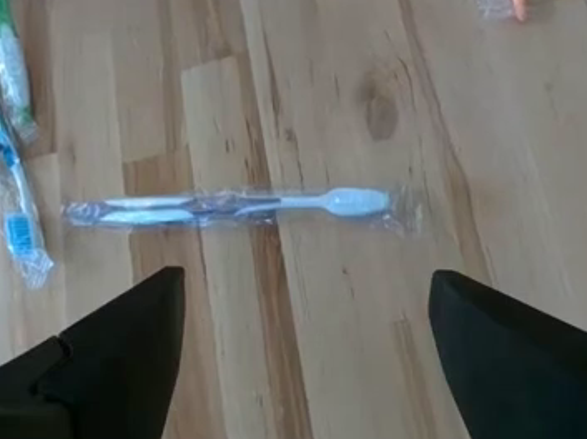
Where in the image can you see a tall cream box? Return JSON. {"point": null}
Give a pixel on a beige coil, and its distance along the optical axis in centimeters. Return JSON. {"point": null, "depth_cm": null}
